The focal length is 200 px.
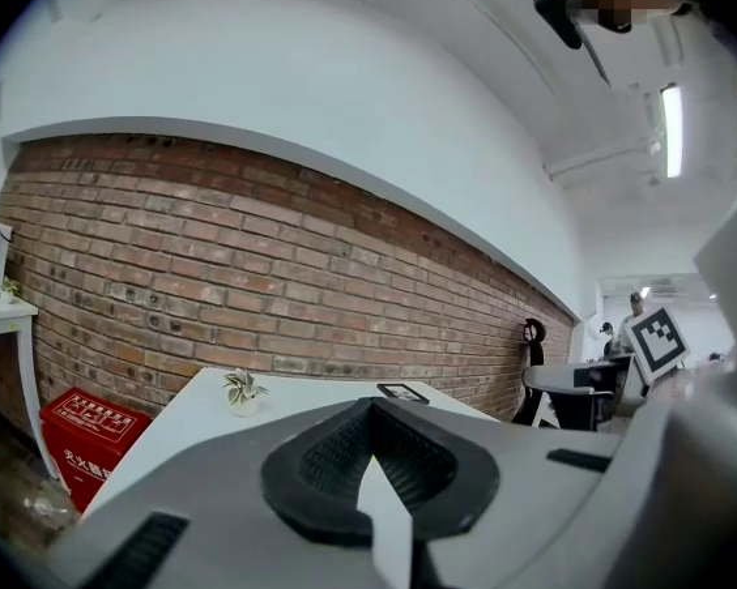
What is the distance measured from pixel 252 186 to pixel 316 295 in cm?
42.0

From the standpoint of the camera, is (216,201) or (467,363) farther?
(467,363)

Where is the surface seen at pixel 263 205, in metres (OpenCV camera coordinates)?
(-0.334, -0.284, 0.551)

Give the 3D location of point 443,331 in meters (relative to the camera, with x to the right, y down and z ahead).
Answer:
(0.343, 0.167, 0.860)

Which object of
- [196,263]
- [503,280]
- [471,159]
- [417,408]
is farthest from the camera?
[503,280]

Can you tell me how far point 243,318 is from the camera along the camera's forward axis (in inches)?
20.59

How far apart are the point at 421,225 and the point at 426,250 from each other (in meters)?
0.112

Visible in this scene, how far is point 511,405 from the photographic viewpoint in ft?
3.956

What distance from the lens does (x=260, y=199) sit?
0.547 m

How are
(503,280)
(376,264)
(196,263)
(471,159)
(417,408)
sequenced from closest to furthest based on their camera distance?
(417,408)
(196,263)
(376,264)
(471,159)
(503,280)

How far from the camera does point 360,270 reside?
69.0 cm

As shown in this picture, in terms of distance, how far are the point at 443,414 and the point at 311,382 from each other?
58.7 centimetres

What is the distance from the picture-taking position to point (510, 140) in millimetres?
1087

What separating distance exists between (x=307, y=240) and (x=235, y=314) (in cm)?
31.8

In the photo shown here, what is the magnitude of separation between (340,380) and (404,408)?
2.012 feet

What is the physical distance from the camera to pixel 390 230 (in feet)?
2.457

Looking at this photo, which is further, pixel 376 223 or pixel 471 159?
pixel 471 159

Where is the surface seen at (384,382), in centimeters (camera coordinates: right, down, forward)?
(6.3, 33.7, 71.8)

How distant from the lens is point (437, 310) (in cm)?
84.5

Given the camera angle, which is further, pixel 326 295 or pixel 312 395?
pixel 326 295

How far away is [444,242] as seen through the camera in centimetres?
87.9

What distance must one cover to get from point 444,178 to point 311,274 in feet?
2.140

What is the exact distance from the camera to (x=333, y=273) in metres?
0.649
